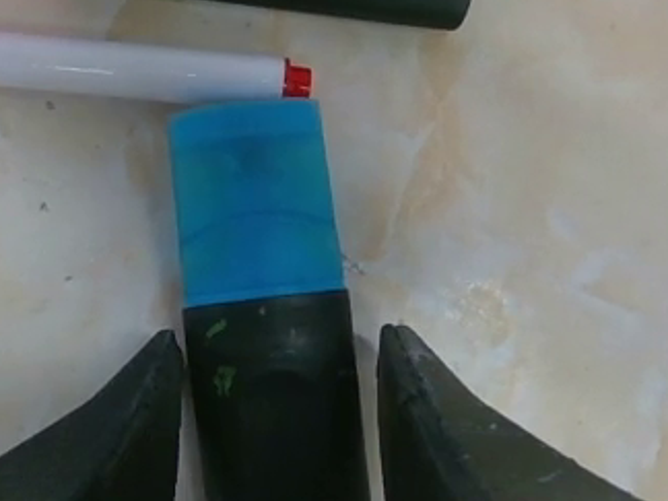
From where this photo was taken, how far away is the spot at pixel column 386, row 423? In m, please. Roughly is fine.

Roughly 0.13m.

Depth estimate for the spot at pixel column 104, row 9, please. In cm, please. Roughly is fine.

Roughly 16cm.

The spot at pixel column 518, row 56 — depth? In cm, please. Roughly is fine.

Roughly 17cm.

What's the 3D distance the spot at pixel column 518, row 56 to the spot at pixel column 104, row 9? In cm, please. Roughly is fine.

Roughly 8cm.

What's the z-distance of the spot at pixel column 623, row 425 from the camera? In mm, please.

Roughly 164mm.

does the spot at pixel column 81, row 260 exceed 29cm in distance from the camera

Nope.

